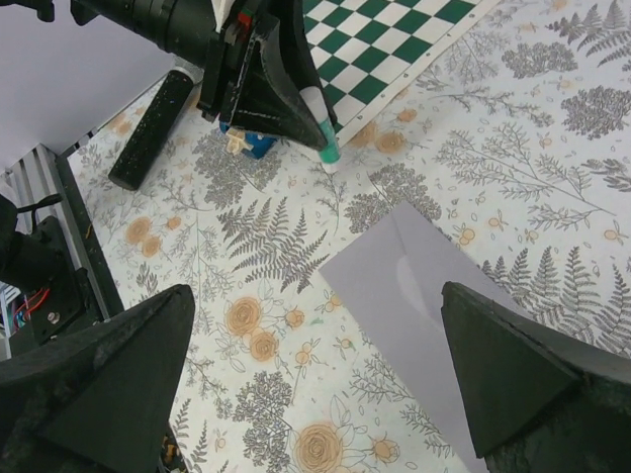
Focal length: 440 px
Is the spot at pixel [327, 23] more than 30 inches from where the picture was taken?
Answer: no
From where this photo was taken, how far away is the spot at pixel [137, 426]? A rough figure will do.
Answer: 4 inches
What's the depth to the spot at pixel [102, 352]? A rough figure will do.
Answer: 4 inches
Is the spot at pixel [407, 15] less than 10 inches out from the lens?
Answer: no
Please determine how far apart the spot at pixel [102, 352] and the spot at pixel [407, 15] are. A rough figure will do.
Answer: 23 inches
Calculate the distance from the spot at pixel [327, 23] to the spot at pixel [137, 426]. A rough figure will do.
Answer: 24 inches
camera to the spot at pixel [566, 355] distance pls
A rough figure will do.
Answer: 3 inches
